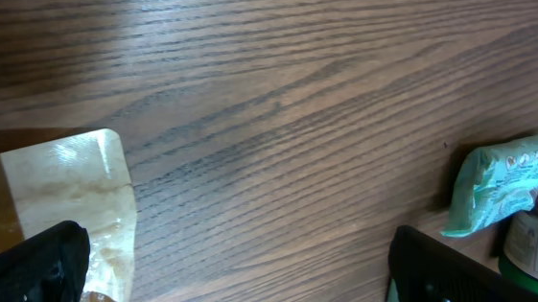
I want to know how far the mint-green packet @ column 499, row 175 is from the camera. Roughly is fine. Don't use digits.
Nine inches.
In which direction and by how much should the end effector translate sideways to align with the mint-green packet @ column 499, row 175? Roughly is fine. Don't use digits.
Right: eight inches.
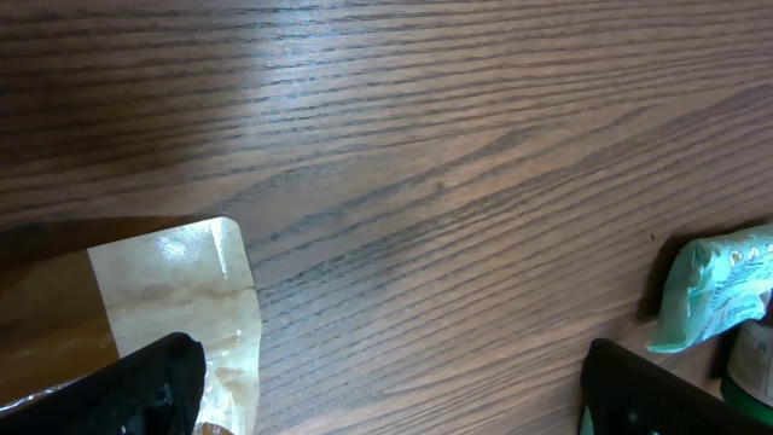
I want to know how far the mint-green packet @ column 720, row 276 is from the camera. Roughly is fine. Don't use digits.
Nine inches.
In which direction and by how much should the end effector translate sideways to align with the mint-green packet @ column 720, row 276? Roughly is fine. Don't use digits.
Right: eight inches.
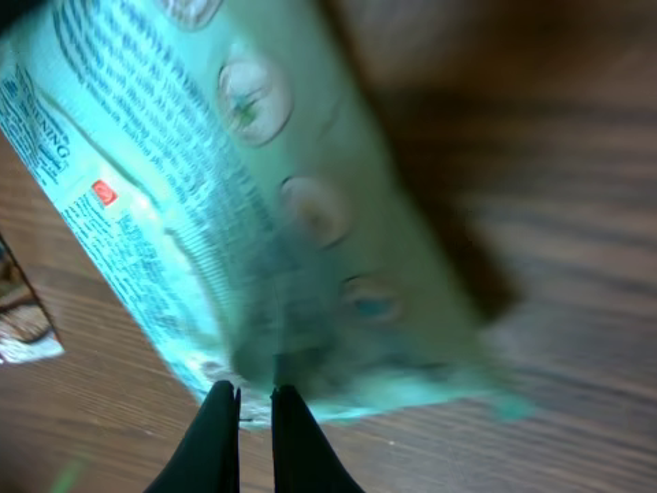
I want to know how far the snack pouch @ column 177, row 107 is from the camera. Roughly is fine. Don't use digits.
Four inches.
